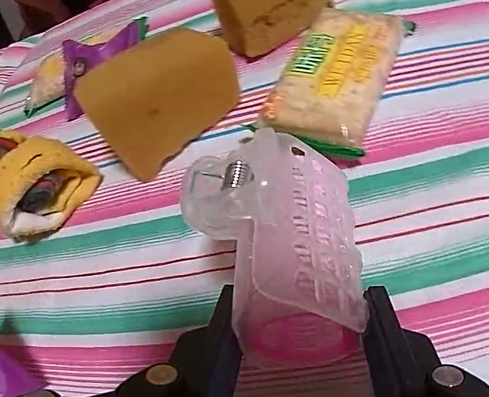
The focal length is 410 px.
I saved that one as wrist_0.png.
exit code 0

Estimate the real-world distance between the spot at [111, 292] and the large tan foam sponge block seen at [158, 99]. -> 3.8 inches
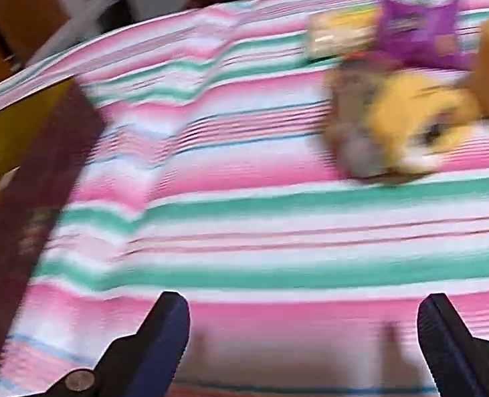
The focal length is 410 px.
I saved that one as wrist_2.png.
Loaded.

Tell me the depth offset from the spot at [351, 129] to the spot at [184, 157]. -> 3.4 inches
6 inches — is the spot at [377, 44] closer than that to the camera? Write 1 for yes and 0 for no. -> 0
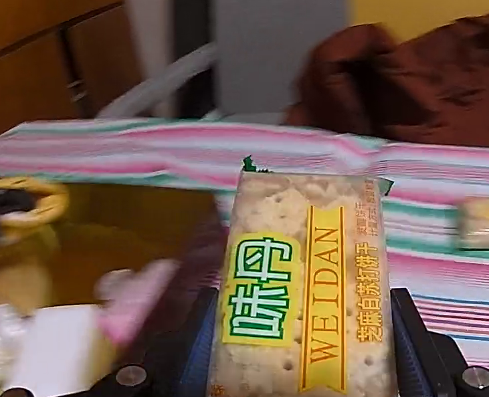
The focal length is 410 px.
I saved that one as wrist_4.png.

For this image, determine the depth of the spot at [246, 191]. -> 5.3 inches
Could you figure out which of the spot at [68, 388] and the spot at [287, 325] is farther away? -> the spot at [68, 388]
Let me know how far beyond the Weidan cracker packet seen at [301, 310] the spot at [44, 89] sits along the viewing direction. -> 40.4 inches
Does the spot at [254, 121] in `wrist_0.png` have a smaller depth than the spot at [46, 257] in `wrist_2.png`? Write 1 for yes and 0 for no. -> 1
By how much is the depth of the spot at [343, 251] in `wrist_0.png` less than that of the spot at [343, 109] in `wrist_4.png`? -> 17.8 inches
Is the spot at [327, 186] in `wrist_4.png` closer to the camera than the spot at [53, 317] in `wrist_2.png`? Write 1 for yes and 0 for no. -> 1
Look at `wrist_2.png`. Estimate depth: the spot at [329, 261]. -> 7.1 inches
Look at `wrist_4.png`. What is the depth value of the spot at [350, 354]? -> 3.7 inches
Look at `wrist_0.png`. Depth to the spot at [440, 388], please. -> 2.6 inches
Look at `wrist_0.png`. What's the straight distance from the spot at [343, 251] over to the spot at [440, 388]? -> 1.8 inches
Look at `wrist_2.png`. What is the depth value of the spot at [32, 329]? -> 8.7 inches
